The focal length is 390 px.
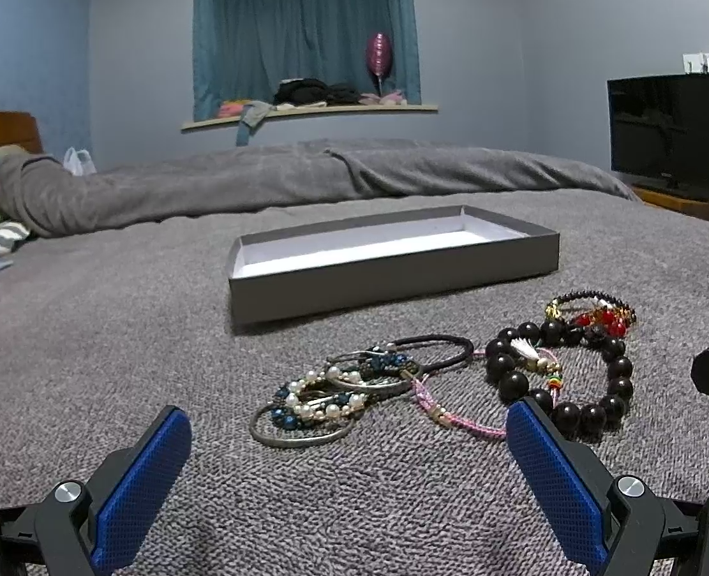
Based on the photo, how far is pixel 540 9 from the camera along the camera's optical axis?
1.889 meters

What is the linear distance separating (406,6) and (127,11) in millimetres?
1841

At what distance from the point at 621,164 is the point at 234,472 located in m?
1.915

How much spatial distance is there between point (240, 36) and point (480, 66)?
68.53 inches

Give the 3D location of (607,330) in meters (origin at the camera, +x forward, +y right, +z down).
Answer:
(0.203, 0.154, 0.025)

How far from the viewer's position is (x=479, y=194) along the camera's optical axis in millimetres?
835

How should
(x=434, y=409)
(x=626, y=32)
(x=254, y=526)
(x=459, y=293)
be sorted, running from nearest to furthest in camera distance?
(x=254, y=526), (x=434, y=409), (x=459, y=293), (x=626, y=32)

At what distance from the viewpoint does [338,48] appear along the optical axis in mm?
2622

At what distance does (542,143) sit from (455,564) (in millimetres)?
2737

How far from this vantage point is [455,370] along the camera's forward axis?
0.198 m

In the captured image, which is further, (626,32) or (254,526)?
(626,32)

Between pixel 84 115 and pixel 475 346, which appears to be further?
pixel 84 115

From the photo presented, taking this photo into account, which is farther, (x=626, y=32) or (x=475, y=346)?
(x=626, y=32)

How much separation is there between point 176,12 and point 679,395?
2814mm

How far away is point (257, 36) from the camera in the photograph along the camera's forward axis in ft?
8.140

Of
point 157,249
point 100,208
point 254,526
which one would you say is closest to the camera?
point 254,526

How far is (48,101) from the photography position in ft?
4.774

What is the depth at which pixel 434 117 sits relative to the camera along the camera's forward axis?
2.356 metres

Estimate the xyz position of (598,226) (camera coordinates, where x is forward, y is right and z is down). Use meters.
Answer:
(0.494, 0.359, -0.092)

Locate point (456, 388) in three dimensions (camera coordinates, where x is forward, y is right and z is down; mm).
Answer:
(180, 49, 48)

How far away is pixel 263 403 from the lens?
0.189m

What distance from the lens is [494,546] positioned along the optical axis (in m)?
0.108

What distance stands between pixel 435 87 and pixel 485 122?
419 millimetres
